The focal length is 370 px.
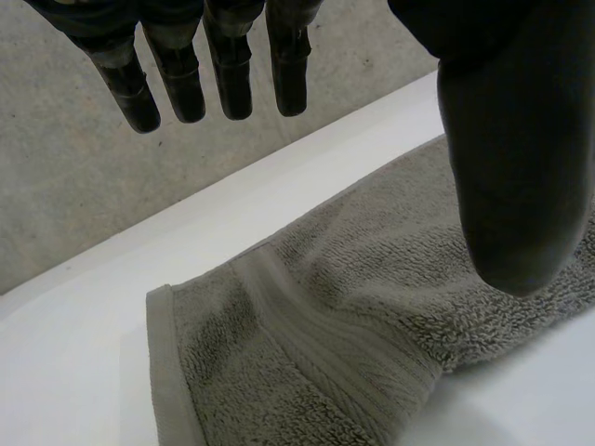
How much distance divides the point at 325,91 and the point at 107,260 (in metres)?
0.480

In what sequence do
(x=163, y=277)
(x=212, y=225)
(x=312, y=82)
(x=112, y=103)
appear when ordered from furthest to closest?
(x=312, y=82) > (x=112, y=103) > (x=212, y=225) > (x=163, y=277)

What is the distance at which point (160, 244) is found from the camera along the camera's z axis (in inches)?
18.97

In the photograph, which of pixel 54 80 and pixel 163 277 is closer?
pixel 163 277

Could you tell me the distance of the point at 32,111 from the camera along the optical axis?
52.5 cm

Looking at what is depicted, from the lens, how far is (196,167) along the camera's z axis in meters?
0.638

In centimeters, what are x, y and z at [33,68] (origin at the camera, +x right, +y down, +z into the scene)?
(-37.6, -22.4, 51.2)

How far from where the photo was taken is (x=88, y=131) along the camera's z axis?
1.837 feet

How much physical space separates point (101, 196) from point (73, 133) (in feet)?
0.340

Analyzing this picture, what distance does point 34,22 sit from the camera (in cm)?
50.0

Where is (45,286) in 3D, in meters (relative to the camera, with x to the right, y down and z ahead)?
(-0.366, 0.088, 0.522)

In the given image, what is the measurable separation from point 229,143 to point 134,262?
0.926ft

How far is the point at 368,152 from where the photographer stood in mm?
496

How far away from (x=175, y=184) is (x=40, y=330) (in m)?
0.312

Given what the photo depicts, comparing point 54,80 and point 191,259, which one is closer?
point 191,259

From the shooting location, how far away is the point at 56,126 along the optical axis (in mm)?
542

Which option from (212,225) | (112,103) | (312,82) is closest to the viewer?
(212,225)

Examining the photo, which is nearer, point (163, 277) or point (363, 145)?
point (163, 277)

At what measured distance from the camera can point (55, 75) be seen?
52.4 centimetres

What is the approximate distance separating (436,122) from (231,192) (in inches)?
12.40

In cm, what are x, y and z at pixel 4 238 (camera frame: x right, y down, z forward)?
(-45.1, 1.9, 55.4)

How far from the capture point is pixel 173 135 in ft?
1.997

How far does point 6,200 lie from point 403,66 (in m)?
0.742
